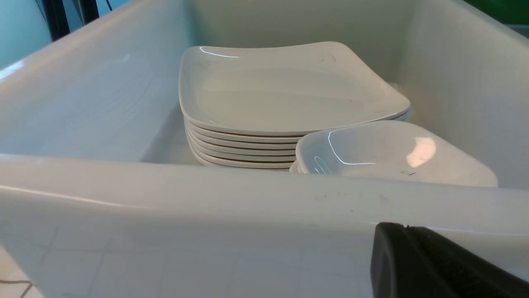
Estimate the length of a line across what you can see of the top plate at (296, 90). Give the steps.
Actual span: about 24.3 cm
Edges: (180, 93), (389, 86)
Span in pixels = sqrt((389 - 180)^2 + (93 - 86)^2) = 209 px
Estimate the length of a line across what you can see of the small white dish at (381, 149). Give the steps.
Actual span: about 12.5 cm
Edges: (298, 143), (470, 156)
Span in pixels = sqrt((470 - 298)^2 + (156 - 143)^2) = 172 px
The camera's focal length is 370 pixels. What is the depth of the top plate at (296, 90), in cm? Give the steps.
Depth = focal length * actual span / span in pixels = 370 * 24.3 / 209 = 43.0 cm
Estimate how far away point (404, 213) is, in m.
0.13
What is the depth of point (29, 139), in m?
0.26
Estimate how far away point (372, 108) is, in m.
0.41
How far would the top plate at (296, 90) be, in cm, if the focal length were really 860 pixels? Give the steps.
Depth = focal length * actual span / span in pixels = 860 * 24.3 / 209 = 100.0 cm
